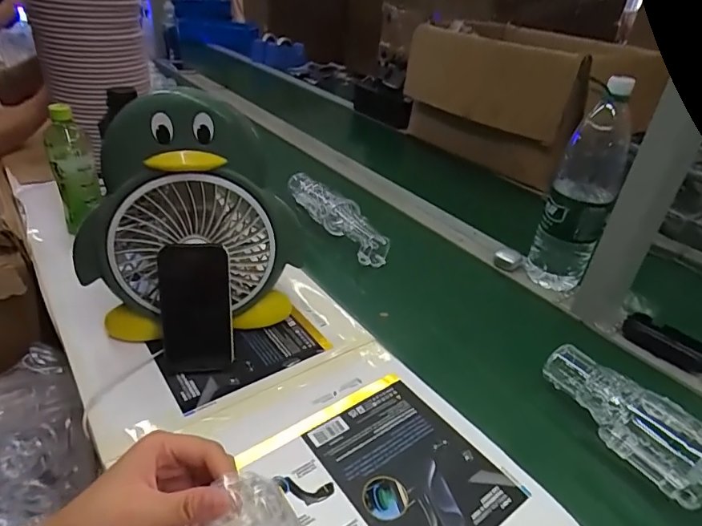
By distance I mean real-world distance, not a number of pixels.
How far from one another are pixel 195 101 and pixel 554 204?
530 millimetres

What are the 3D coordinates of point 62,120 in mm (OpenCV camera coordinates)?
(-443, -218, 715)

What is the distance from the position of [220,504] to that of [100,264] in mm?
363

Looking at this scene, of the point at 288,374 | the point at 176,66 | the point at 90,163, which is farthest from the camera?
the point at 176,66

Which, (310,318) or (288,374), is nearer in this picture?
(288,374)

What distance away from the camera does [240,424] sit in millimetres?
492

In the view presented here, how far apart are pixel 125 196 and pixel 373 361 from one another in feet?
1.13

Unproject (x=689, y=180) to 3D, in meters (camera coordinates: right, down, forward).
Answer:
(0.635, -0.154, 0.875)

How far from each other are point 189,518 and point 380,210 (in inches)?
28.57

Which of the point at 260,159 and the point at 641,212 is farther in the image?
the point at 260,159

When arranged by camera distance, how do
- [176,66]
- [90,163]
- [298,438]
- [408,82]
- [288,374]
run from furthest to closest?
1. [176,66]
2. [408,82]
3. [90,163]
4. [288,374]
5. [298,438]

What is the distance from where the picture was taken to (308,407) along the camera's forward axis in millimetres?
521

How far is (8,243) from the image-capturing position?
695mm

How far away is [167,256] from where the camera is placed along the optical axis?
1.745 ft

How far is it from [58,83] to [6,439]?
2.870 feet

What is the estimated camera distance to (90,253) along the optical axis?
0.53 m

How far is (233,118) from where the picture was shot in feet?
1.79

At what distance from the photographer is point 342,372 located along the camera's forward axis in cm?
56.7

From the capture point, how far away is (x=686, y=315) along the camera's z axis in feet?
2.98

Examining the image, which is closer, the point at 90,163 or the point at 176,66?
the point at 90,163

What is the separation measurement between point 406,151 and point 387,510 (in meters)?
1.30

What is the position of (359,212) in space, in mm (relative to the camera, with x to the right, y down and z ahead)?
(16, -93, 866)

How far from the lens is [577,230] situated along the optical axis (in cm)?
69.6
